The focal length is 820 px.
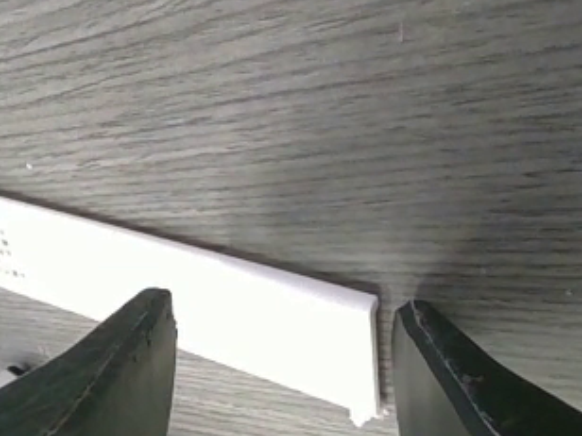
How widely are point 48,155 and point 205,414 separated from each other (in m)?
0.074

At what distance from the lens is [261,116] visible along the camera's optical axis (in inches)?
5.87

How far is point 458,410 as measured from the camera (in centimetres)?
9.2

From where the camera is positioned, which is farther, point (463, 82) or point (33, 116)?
point (33, 116)

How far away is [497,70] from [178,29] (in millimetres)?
61

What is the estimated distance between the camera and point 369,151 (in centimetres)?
14.0

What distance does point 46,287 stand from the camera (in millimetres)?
210

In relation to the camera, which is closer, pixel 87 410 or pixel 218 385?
pixel 87 410

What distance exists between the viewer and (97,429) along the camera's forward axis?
0.092 metres

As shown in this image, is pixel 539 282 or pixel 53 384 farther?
pixel 539 282

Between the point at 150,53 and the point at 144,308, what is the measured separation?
0.052 m

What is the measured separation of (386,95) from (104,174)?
0.076 meters

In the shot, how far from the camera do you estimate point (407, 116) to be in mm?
132

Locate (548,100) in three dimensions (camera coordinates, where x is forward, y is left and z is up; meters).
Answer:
(0.118, -0.037, 0.017)

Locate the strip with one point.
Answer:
[136,274]

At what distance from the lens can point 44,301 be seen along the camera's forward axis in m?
0.213

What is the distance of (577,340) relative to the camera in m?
0.134

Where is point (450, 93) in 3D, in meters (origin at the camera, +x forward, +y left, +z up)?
(0.126, -0.025, 0.019)
